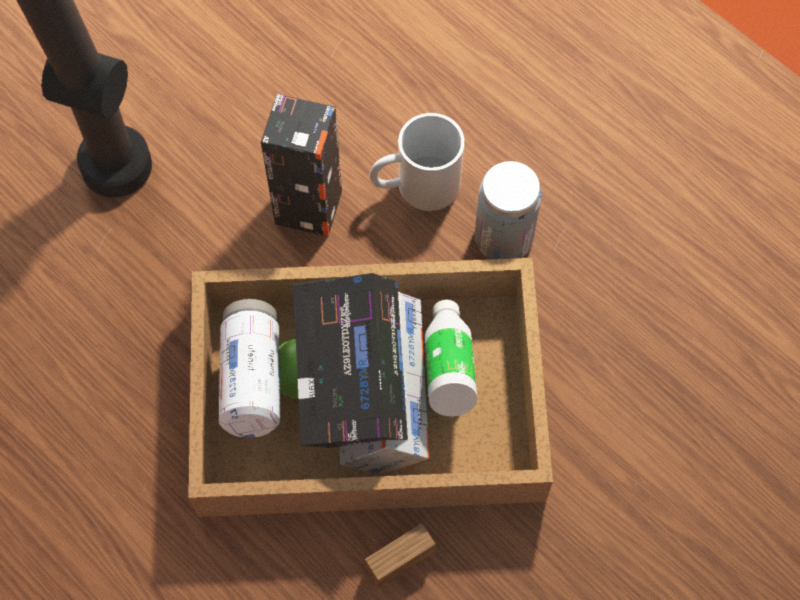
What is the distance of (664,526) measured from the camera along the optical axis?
1.542m

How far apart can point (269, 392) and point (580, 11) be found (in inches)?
26.70

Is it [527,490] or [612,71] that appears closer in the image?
[527,490]

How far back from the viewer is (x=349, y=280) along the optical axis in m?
1.483

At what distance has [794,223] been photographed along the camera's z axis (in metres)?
1.692

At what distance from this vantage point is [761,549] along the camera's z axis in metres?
1.531

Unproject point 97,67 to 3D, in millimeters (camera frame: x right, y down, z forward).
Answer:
(-320, -246, 1504)

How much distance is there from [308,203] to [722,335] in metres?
0.498

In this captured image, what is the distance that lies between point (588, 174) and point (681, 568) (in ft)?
1.598

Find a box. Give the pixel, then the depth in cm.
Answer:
[349,361], 147.1 cm

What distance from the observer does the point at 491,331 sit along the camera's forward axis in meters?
1.632

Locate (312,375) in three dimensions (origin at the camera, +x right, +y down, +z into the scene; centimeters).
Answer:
(-9.2, 7.9, 148.7)

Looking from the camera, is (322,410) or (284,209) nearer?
(322,410)

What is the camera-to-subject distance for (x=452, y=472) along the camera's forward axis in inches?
61.55

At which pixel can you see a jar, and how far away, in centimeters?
[507, 211], 155.6 centimeters

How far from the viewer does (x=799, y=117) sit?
175.2 cm

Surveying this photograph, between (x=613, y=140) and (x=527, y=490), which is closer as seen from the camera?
(x=527, y=490)

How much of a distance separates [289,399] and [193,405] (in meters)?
0.125

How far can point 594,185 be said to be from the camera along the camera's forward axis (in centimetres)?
171.3
